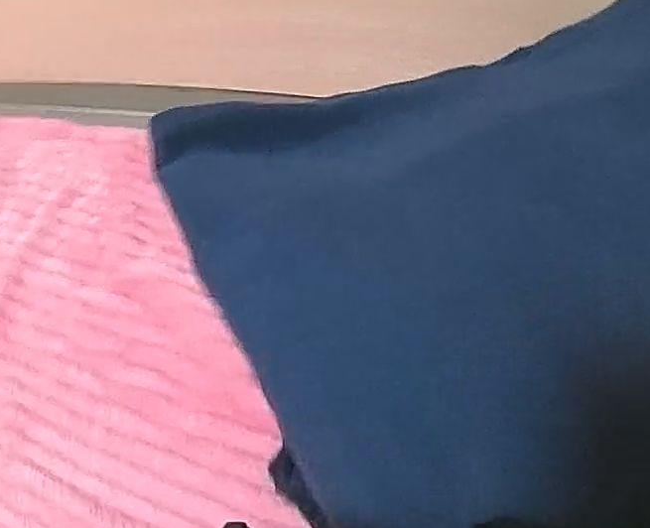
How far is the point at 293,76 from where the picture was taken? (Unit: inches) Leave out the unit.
24.6

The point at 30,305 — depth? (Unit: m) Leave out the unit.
0.610

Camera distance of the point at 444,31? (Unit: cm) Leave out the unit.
50.9

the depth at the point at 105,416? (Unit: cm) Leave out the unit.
51.2

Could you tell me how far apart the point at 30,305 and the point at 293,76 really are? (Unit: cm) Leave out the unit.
30.1

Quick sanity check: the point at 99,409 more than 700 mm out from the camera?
No

